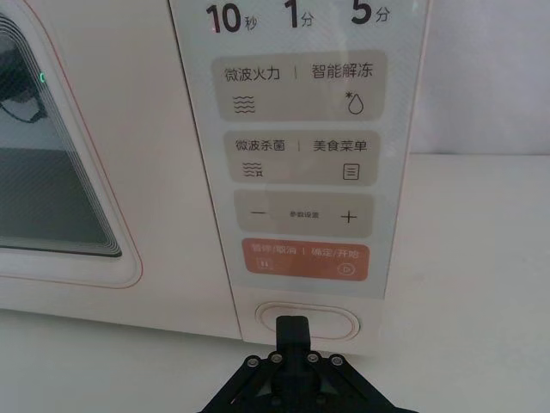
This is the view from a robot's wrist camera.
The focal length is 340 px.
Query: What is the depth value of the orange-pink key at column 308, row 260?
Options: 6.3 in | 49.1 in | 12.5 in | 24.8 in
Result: 6.3 in
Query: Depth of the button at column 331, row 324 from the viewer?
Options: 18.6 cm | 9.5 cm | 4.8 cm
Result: 18.6 cm
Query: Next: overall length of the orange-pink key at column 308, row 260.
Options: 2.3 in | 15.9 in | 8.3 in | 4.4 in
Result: 2.3 in
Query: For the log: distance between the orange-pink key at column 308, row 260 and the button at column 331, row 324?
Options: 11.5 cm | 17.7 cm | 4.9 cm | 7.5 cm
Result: 4.9 cm
